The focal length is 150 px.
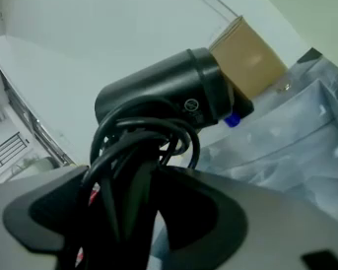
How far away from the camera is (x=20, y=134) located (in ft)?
12.95

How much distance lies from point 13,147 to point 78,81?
19.662 ft

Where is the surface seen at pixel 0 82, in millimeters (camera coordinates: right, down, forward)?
(-4989, -1271, 2420)

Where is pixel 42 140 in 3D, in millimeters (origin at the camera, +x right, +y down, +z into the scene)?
(-3661, 389, 3477)

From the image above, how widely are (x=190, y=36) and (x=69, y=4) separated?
61.6 cm

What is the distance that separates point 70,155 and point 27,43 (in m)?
1.62

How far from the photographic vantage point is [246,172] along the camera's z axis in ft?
1.63

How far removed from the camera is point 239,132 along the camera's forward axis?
430 mm

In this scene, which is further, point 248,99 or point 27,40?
point 27,40

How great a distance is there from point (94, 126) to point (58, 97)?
1.420ft

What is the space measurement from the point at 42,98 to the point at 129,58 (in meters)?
1.30

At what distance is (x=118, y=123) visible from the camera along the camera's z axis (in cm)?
9.9

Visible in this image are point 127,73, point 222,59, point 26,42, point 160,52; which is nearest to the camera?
point 222,59

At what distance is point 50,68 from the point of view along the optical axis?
0.78 meters

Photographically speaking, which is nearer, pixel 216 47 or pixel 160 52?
pixel 216 47

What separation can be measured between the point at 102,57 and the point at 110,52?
2.51 inches

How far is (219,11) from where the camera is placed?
353mm

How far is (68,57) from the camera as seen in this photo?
66.2 centimetres

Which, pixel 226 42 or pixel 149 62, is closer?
pixel 226 42

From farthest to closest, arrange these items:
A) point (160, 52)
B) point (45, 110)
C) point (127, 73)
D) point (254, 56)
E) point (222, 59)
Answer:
1. point (45, 110)
2. point (127, 73)
3. point (160, 52)
4. point (222, 59)
5. point (254, 56)

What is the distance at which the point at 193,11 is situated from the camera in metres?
0.37

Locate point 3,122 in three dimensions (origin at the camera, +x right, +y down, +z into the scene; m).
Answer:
(-6.220, -0.003, 3.518)

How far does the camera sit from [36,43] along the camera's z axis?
662 mm
